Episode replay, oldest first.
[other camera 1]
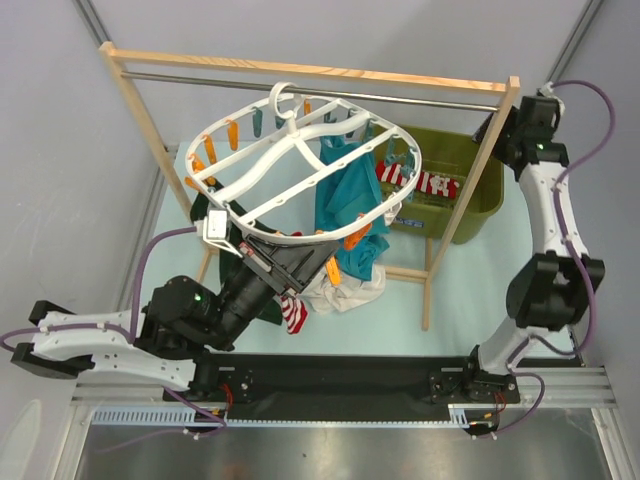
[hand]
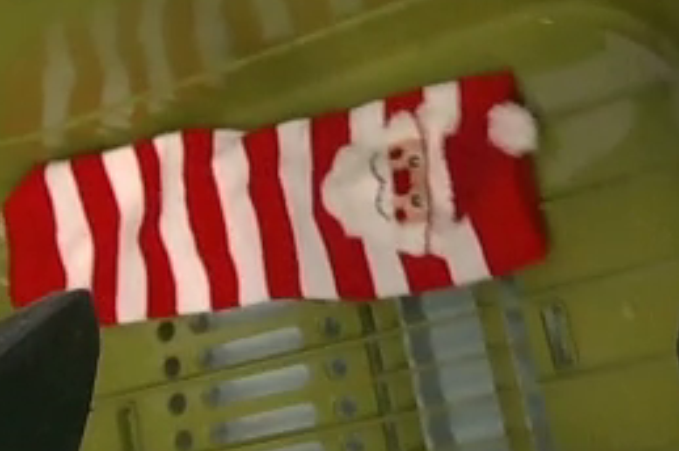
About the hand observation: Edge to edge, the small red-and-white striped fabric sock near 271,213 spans 6.6 cm.
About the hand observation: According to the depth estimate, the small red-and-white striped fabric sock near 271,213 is 38.5 cm from the camera.
